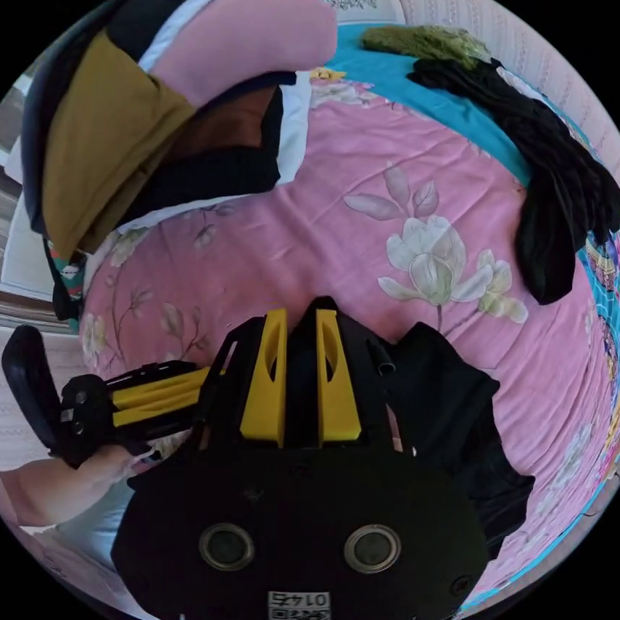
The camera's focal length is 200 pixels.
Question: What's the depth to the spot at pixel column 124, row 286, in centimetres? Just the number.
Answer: 26.9

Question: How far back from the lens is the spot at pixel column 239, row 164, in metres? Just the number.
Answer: 0.176

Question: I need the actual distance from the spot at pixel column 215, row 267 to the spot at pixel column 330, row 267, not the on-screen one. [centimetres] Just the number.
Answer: 13.9

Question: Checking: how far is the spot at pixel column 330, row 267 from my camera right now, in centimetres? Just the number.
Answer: 20.1

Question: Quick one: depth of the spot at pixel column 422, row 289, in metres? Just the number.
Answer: 0.179

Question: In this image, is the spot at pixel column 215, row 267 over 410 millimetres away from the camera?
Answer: no

